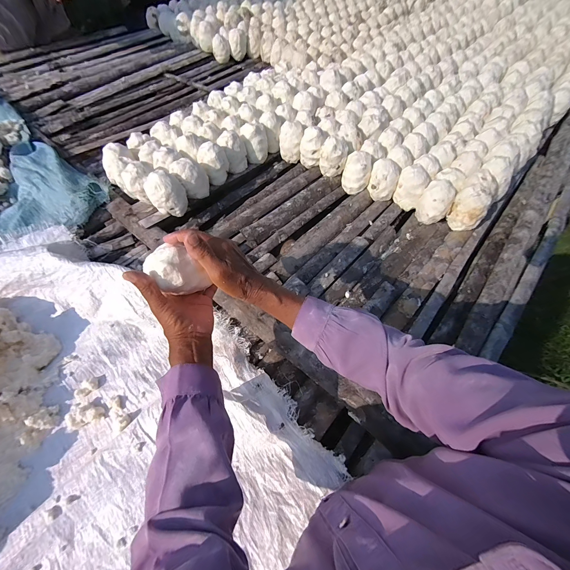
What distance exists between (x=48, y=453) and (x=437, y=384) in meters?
0.638

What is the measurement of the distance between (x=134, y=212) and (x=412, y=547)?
2.607ft

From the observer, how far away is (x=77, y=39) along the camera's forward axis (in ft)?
3.792

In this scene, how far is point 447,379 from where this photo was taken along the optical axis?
0.836 feet

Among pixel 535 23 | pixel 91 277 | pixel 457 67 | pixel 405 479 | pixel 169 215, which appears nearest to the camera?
pixel 405 479

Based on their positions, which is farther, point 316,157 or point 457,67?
point 457,67

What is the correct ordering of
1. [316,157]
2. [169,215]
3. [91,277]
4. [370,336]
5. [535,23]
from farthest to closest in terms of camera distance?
[535,23] → [316,157] → [169,215] → [91,277] → [370,336]

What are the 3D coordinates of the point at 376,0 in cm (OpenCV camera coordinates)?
(43.4, -134.8, 127.9)

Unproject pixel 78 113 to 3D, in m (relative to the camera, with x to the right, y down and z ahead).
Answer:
(-0.715, -0.595, 0.936)

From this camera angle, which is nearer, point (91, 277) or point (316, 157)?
point (91, 277)

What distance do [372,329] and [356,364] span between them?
1.94 inches

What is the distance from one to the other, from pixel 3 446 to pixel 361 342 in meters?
0.619

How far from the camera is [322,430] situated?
469 mm

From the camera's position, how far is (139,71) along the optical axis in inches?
42.23

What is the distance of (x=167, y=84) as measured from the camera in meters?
1.059

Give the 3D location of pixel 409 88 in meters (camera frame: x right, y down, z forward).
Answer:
(0.413, -0.650, 0.894)

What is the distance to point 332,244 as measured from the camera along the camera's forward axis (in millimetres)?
713

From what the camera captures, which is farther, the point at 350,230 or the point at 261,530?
the point at 350,230

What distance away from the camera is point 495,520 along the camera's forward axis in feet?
0.517

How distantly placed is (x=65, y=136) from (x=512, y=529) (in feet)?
4.199

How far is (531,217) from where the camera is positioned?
2.341 feet

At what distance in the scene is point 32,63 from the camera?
1047mm

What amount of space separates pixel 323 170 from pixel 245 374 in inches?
24.20
